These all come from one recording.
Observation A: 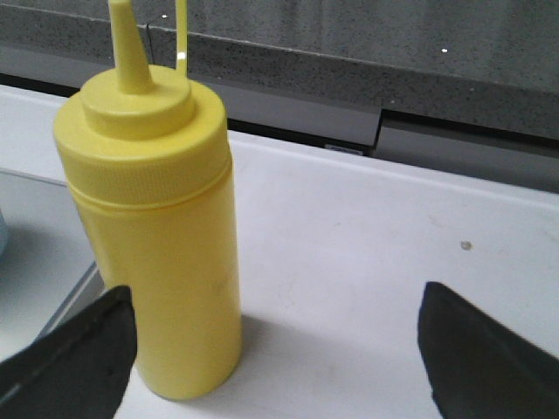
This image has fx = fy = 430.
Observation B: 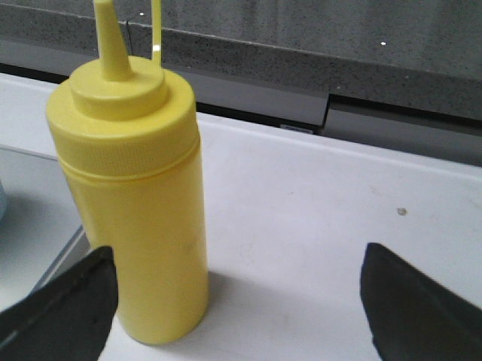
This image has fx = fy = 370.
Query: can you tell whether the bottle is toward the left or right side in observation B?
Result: left
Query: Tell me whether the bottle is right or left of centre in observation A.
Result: left
